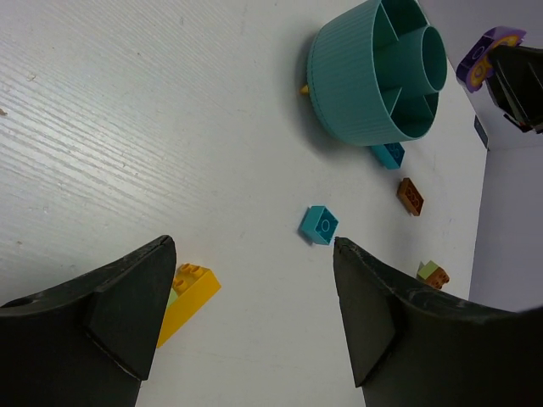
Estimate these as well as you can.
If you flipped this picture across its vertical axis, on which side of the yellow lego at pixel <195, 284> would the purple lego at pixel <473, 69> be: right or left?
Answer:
left
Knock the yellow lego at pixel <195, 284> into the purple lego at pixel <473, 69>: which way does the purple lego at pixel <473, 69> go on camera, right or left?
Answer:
right
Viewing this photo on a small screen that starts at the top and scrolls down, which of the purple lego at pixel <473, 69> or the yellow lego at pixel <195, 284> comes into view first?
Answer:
the purple lego
